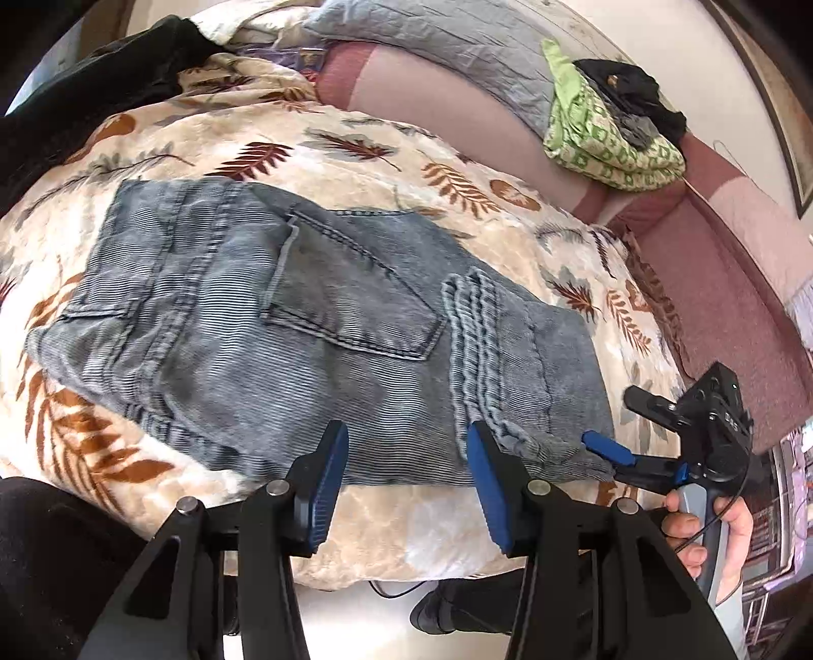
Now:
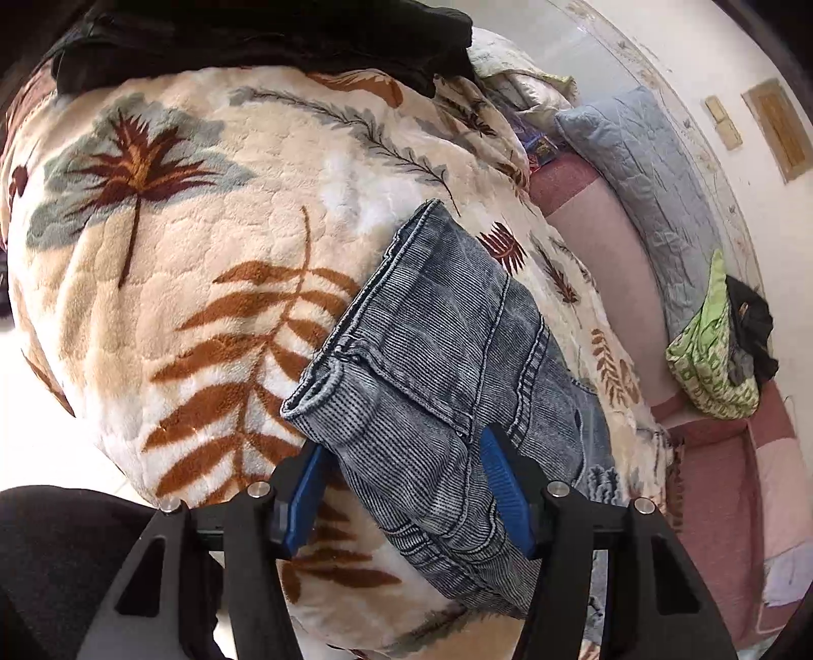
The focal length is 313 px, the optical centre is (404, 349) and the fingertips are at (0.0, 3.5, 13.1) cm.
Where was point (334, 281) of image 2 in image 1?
[72, 281]
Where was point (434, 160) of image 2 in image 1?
[162, 144]
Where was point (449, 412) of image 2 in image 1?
[112, 306]
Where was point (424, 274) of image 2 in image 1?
[112, 234]
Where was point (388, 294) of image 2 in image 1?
[92, 264]
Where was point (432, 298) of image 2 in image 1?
[113, 245]
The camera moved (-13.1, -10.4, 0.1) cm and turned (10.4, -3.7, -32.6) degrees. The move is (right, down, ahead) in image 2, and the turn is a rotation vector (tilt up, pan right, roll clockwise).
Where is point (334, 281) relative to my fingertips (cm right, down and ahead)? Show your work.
Same point in image 1: (72, 281)
Lens distortion: too large to triangulate
Depth by eye: about 14.6 cm
Right of the camera: about -3.4 cm
Down from the camera: about -3.3 cm
Offset = (right, down, depth) - fingertips = (-3.4, -3.3, 14.6) - (0.0, 3.5, 13.1) = (-3.4, -6.8, 1.5) cm
Between the fingers? no
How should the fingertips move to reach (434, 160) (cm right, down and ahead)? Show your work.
Same point in image 1: (162, 144)
Lens distortion: too large to triangulate
Depth by eye: about 26.7 cm
Right of the camera: about 2.9 cm
Down from the camera: about -18.6 cm
Offset = (right, down, depth) - fingertips = (2.9, -18.6, 26.7) - (0.0, 3.5, 13.1) = (2.9, -22.1, 13.6) cm
Between the fingers? no
